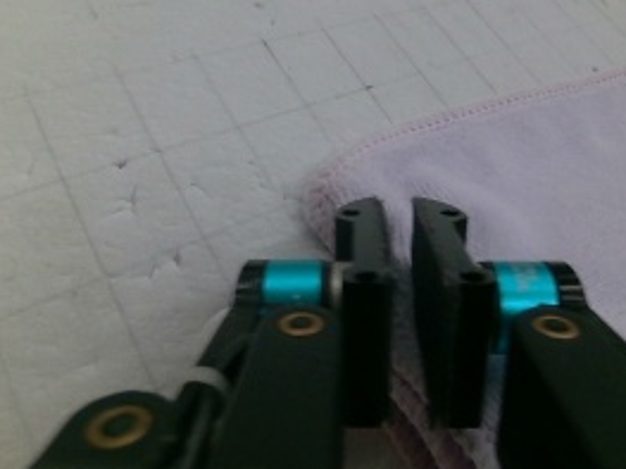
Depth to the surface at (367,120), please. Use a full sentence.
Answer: The z-distance from the camera to the surface at (367,120) is 13.2 centimetres.
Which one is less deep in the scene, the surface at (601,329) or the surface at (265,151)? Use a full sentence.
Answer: Measured from the camera, the closer of the surface at (601,329) and the surface at (265,151) is the surface at (601,329).
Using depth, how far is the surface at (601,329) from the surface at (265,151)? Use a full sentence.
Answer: The surface at (265,151) lies at a distance from the surface at (601,329) of about 8.1 centimetres.
